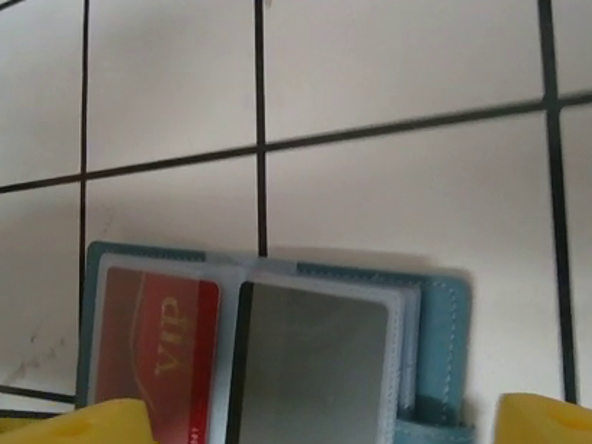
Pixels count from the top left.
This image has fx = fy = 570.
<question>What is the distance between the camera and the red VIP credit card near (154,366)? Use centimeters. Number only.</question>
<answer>21</answer>
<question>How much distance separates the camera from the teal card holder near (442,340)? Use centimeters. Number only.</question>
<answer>16</answer>
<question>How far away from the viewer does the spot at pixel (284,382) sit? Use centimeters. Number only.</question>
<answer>18</answer>
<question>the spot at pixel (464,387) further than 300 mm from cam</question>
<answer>No.</answer>
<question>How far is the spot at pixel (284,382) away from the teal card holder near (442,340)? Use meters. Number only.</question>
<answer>0.05</answer>
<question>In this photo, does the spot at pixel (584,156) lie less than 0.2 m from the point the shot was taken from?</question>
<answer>Yes.</answer>
